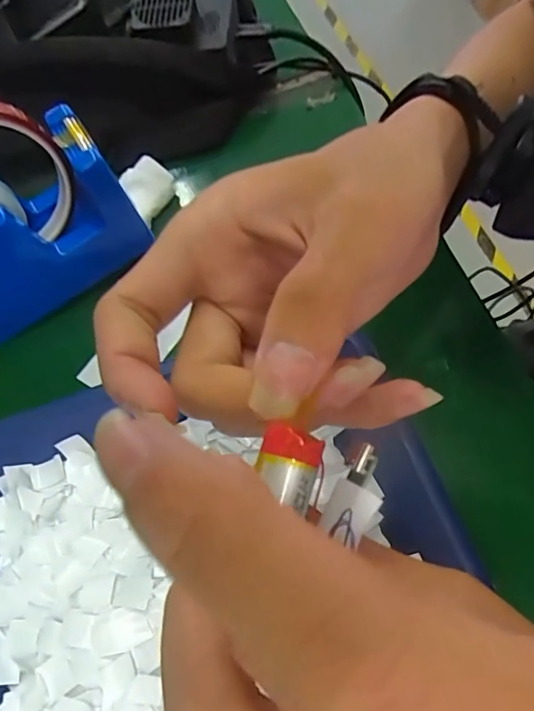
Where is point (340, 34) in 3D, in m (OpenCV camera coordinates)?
(0.239, -1.018, 1.806)

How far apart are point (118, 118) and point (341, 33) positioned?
1688 mm

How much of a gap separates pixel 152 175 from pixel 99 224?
0.258 feet

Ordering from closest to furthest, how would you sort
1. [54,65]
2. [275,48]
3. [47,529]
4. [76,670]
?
[76,670] < [47,529] < [54,65] < [275,48]

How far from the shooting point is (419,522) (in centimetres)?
22.5

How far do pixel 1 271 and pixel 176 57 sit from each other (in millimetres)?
193

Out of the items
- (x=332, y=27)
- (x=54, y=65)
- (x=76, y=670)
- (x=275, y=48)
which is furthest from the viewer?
(x=332, y=27)

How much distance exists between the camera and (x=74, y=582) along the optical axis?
9.32 inches

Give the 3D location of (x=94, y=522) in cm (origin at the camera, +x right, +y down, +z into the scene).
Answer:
(-9.3, 9.1, 25.6)

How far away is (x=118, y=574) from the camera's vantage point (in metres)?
0.238

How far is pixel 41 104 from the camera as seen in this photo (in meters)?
0.382

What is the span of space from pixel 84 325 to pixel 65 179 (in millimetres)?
103

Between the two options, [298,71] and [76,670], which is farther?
[298,71]

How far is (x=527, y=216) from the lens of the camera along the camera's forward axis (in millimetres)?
208

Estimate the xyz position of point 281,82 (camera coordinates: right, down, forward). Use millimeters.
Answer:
(11, -211, 434)

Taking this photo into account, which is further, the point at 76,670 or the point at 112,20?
the point at 112,20

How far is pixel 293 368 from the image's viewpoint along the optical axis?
0.120 metres

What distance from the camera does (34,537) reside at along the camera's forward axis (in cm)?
25.4

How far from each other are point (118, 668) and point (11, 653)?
0.185 feet

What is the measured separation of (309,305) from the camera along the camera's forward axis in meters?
0.122

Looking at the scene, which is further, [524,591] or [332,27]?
[332,27]

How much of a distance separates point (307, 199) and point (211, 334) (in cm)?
4.8

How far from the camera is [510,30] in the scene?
334 millimetres
